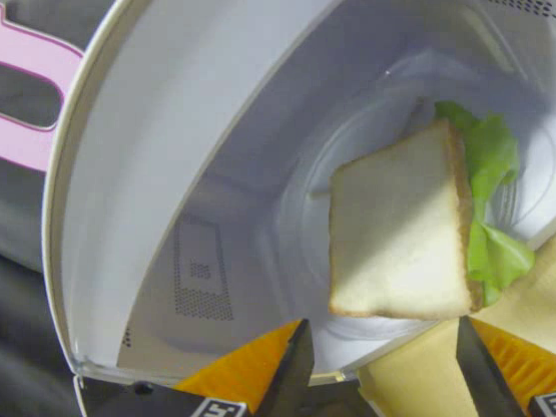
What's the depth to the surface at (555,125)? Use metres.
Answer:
The surface at (555,125) sits about 0.140 metres away.
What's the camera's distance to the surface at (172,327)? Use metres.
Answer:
0.198 metres from the camera.
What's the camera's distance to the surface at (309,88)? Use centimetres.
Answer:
Somewhere near 27.5 centimetres.
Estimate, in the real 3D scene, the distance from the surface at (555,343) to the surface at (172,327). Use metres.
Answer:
It comes to 0.262 metres.
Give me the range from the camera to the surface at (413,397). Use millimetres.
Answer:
214 millimetres from the camera.
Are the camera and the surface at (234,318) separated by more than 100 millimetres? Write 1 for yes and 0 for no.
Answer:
1
